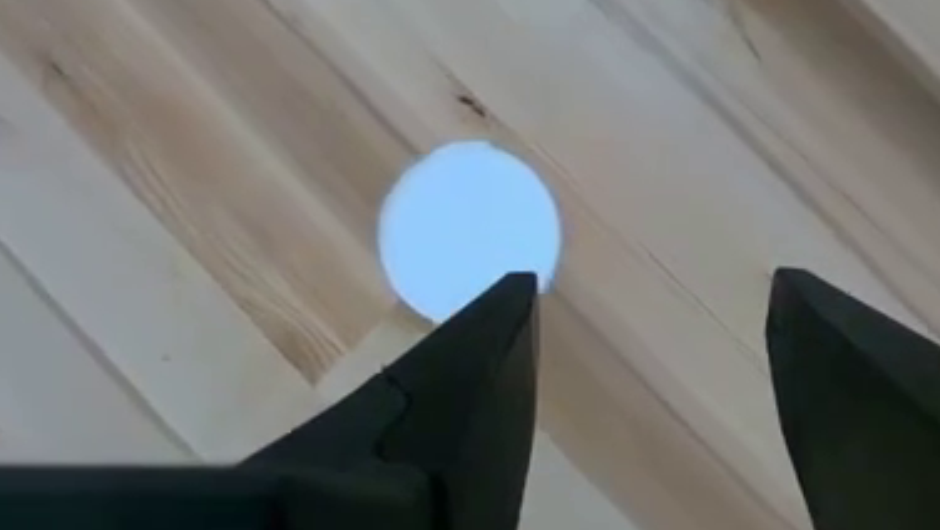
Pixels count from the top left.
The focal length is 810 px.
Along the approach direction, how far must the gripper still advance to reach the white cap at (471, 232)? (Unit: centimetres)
8.5 centimetres
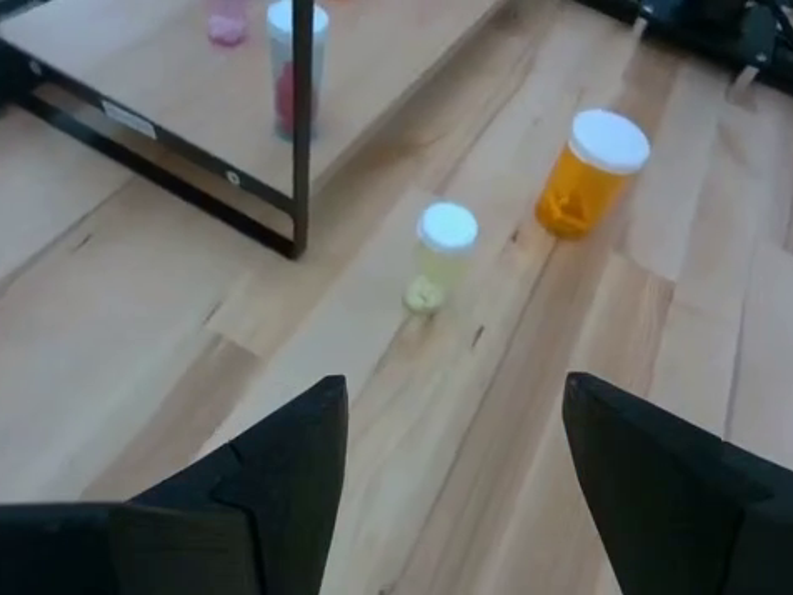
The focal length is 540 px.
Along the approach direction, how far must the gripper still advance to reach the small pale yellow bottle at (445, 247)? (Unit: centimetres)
13.6 centimetres
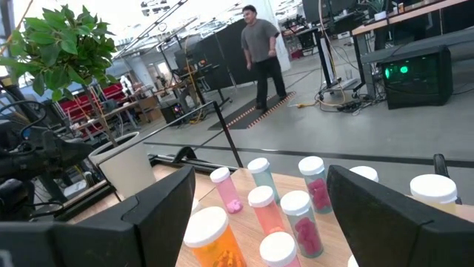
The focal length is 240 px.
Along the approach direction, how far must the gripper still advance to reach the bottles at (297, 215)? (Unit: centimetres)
7.5 centimetres
